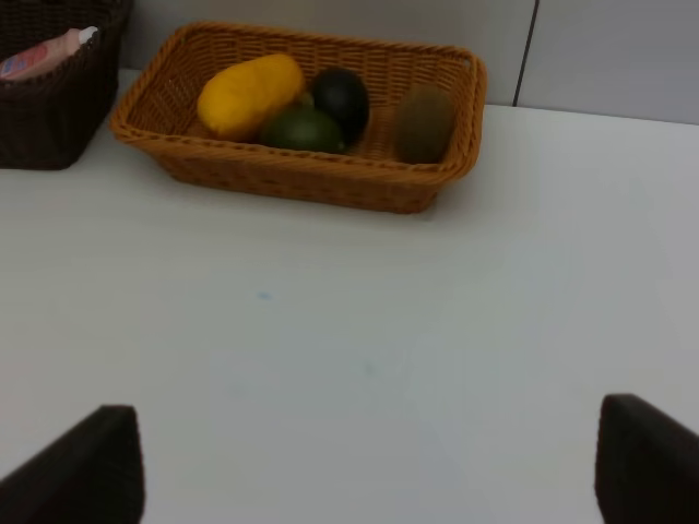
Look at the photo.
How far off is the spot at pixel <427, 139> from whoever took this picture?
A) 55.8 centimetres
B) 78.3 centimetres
A)
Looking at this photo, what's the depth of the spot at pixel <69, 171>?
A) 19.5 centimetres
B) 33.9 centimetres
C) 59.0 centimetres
C)
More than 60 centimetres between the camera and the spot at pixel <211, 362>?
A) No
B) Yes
A)
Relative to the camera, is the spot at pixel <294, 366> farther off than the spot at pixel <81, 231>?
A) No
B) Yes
A)
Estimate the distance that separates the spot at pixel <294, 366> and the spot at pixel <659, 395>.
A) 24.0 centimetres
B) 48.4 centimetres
A)
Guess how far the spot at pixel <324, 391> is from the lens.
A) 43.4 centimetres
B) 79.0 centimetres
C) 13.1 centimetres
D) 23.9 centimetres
A)
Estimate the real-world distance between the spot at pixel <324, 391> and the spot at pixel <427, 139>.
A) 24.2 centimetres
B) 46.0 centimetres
A)
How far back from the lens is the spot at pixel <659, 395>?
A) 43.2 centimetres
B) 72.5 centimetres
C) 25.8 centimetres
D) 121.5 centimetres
A)
